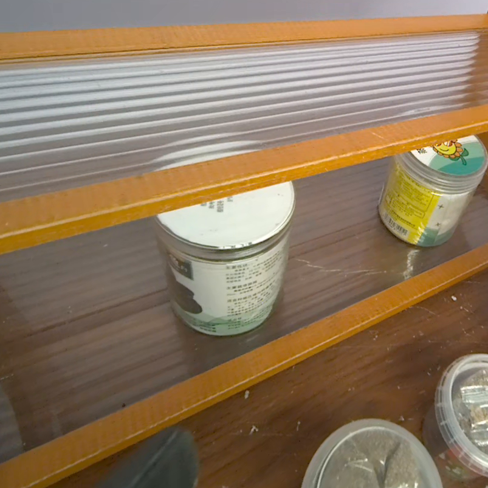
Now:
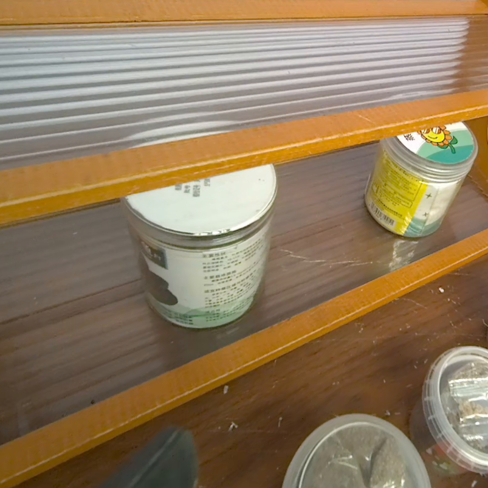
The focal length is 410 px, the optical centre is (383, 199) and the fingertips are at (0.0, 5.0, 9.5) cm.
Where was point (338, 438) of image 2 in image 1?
[354, 442]
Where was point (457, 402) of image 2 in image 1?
[469, 408]
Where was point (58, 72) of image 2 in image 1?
[95, 99]
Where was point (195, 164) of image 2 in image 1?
[221, 184]
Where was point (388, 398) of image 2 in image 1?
[401, 404]
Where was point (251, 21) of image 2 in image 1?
[270, 43]
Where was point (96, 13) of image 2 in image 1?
[128, 42]
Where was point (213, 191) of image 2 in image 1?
[235, 206]
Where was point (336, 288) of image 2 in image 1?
[352, 297]
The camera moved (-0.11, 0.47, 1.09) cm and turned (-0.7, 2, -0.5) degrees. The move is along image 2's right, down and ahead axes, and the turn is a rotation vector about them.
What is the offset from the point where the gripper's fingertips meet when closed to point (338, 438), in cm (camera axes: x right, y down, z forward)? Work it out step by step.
Match in image 1: (354, 442)
Lens distortion: small
With the camera's turn undone = (354, 442) rotated by (0.7, -2, 0.5) degrees = (338, 436)
Disparity in y = 436 - 438 = -2 px, too small to triangulate
Estimated depth ≈ 22.2 cm
Right of the camera ≈ -2.4 cm
Down from the camera ≈ 12.1 cm
Offset = (right, down, depth) - fingertips = (-2.4, 12.1, 22.2) - (0.0, 5.0, 9.5) = (-2.4, 7.1, 12.7) cm
Between the fingers? no
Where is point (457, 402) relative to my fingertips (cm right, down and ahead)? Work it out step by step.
Match in image 1: (469, 408)
Lens distortion: small
With the camera's turn undone = (469, 408) rotated by (0.7, -2, 0.5) degrees = (452, 401)
Disparity in x = 452 - 457 = -5 px, too small to triangulate
Estimated depth ≈ 25.1 cm
Right of the camera ≈ 4.5 cm
Down from the camera ≈ 11.6 cm
Offset = (right, down, depth) - fingertips = (4.5, 11.6, 25.1) - (0.0, 5.0, 9.5) = (4.5, 6.6, 15.6) cm
Between the fingers? no
